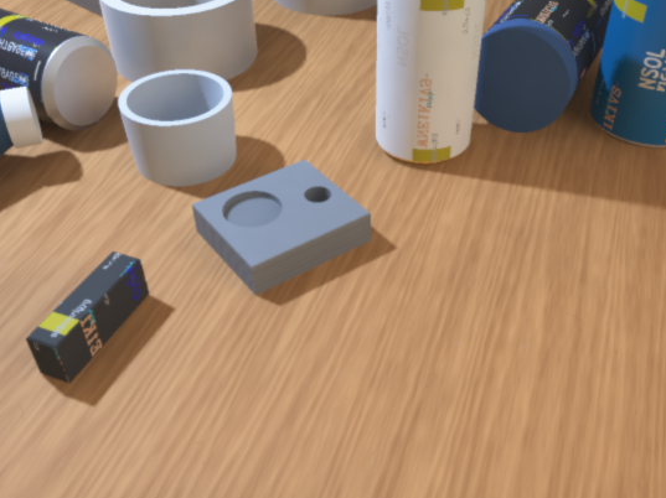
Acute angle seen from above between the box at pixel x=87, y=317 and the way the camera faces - 25 degrees
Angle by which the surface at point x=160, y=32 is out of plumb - 0 degrees
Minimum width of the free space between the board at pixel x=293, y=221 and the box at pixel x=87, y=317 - 38 millimeters
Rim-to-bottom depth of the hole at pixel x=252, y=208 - 4 millimeters
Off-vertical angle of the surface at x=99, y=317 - 0 degrees
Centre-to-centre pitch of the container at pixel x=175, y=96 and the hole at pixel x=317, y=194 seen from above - 95 millimeters
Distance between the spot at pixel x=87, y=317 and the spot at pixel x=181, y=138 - 117 millimeters
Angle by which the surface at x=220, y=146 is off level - 87 degrees
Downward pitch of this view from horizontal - 40 degrees
